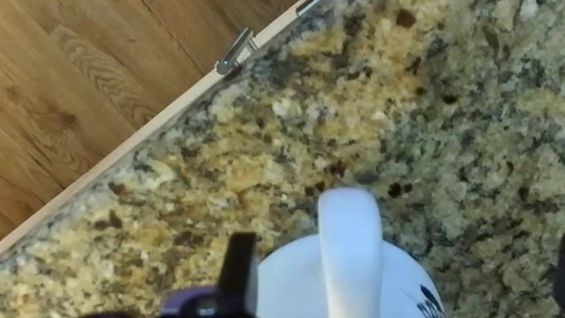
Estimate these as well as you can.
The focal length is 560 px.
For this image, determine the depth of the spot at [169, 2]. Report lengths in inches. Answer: ~40.7 inches
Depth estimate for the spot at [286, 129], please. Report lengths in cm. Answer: ~23.6 centimeters
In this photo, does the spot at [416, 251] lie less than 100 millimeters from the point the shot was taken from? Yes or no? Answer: no
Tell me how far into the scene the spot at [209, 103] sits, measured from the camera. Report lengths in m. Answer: ~0.236 meters
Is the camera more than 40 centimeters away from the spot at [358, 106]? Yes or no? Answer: no
